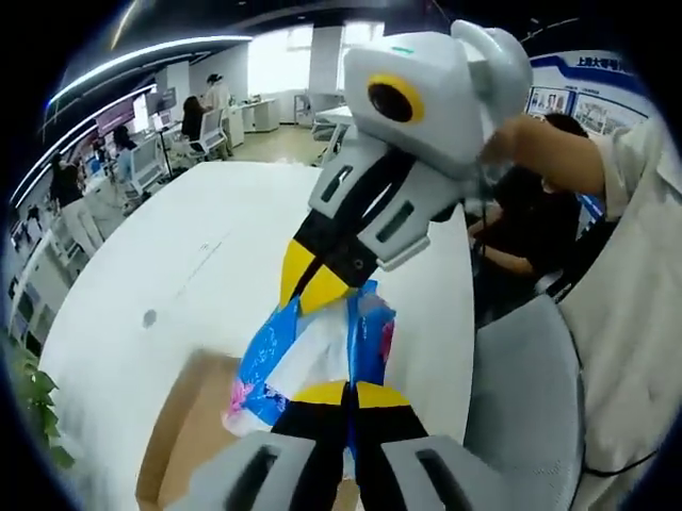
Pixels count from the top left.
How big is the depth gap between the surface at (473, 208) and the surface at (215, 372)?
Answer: 75.8 cm.
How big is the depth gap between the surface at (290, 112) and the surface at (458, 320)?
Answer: 308.5 cm.
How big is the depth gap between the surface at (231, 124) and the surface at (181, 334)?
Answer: 215.6 cm.
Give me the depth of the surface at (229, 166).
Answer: 75.0 cm.
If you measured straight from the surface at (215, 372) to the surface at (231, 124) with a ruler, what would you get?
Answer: 369.6 cm.
